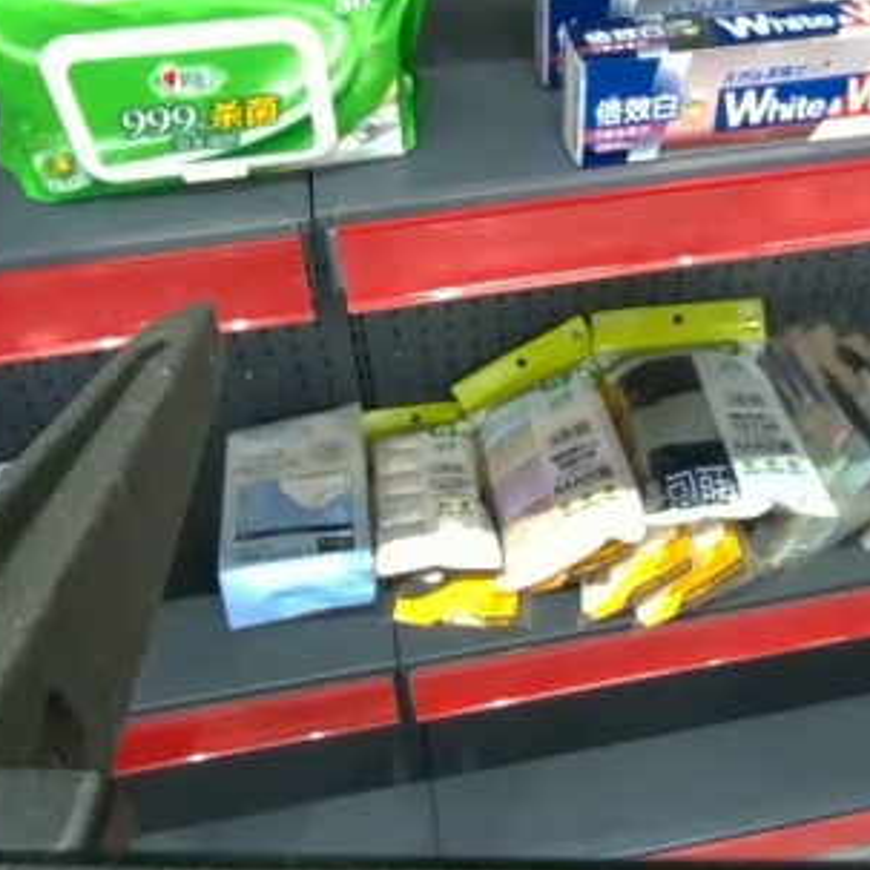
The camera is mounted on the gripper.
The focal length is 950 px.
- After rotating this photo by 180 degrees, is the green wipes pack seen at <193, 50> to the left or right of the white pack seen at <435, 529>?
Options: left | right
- right
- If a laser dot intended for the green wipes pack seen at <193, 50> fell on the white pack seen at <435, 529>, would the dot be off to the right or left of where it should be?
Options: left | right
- right
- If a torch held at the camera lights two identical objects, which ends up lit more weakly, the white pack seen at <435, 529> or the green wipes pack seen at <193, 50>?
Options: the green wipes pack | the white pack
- the white pack
